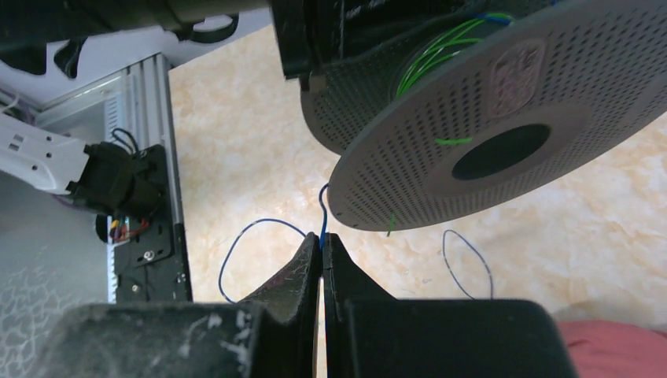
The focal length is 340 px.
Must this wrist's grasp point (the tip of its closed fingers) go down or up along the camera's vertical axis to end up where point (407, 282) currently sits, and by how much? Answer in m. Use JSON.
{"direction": "down", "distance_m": 0.090}

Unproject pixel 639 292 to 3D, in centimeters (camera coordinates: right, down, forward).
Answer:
(32.0, 10.6, 35.3)

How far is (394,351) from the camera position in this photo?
0.031 m

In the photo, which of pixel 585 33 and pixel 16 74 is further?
pixel 16 74

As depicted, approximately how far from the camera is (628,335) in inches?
11.93

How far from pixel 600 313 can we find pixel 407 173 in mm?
337

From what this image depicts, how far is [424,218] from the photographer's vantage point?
24.7 cm

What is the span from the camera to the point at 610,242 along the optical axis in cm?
37.3

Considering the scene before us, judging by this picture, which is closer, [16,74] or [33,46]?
[33,46]

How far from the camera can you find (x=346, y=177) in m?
0.156

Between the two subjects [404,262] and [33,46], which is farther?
[404,262]

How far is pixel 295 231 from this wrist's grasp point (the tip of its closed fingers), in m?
0.327

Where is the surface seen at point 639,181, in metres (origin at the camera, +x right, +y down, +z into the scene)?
(0.351, -0.011, 0.387)

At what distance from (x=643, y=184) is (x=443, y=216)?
302 millimetres

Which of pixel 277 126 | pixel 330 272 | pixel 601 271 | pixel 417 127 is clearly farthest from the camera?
pixel 277 126

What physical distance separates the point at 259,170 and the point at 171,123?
0.209m

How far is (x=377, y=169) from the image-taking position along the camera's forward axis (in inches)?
6.21

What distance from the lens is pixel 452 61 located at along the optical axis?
0.108 meters

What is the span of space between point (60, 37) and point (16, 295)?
2.106ft

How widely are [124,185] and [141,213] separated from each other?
0.073 m

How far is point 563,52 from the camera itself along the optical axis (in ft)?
0.381

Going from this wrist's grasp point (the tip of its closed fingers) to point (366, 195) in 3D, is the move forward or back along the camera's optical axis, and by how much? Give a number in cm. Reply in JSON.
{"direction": "forward", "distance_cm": 3.1}

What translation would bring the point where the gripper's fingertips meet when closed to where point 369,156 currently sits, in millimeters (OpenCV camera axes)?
(19, -35, -4)

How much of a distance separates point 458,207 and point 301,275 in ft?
0.599

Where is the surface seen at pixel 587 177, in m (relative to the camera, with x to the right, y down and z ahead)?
(0.303, -0.016, 0.401)

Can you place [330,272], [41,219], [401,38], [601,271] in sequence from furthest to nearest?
1. [41,219]
2. [601,271]
3. [401,38]
4. [330,272]

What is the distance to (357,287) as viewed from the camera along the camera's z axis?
85mm
